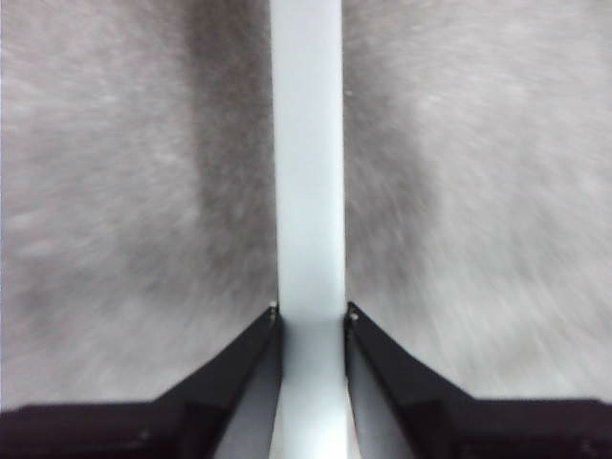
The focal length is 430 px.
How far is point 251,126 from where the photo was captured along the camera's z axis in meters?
0.15

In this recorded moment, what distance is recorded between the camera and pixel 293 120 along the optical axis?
111 millimetres

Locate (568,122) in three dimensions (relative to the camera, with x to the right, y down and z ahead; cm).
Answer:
(8.7, -3.6, 14.8)

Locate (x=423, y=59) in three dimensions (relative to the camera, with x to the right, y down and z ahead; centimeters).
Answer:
(3.7, -5.7, 14.6)

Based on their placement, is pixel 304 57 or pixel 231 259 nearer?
pixel 304 57

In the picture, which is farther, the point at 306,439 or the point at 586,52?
the point at 586,52

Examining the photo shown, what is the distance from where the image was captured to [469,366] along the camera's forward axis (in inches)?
5.98

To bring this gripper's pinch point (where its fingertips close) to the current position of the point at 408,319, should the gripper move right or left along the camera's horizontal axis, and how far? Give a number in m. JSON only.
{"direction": "right", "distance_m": 0.033}

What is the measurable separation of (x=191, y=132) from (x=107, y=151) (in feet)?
0.10

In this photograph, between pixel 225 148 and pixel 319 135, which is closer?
pixel 319 135

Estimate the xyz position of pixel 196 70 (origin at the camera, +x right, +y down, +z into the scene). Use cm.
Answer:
(-3.9, -5.4, 14.7)

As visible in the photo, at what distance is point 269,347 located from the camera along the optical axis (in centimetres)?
10.4

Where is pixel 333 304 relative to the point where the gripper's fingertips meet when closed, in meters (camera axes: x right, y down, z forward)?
(0.005, -0.007, -0.018)

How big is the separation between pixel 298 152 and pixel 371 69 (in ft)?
0.18

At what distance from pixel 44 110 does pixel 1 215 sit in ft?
0.13

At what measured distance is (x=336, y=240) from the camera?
0.373 feet

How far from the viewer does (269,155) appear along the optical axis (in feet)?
0.49

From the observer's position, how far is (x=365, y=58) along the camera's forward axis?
14.6 centimetres

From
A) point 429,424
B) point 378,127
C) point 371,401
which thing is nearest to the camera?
point 429,424

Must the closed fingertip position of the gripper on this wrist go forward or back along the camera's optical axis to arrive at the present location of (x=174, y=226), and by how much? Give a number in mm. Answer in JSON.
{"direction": "forward", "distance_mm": 19}

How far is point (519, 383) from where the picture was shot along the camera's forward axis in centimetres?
15.3

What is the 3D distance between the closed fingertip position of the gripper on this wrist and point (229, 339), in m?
0.04

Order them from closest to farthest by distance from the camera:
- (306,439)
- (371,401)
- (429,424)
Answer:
(429,424) → (371,401) → (306,439)

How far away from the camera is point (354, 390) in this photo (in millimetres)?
113

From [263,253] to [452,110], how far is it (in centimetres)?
8.1

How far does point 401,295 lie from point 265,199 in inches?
2.26

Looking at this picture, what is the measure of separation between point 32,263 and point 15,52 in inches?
2.86
